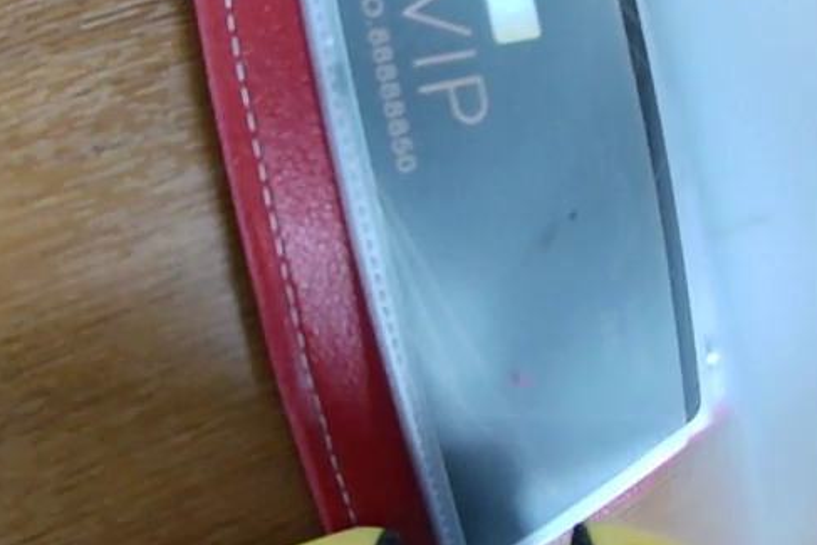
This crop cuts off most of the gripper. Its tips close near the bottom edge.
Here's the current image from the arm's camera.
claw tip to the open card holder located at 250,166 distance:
60 mm.
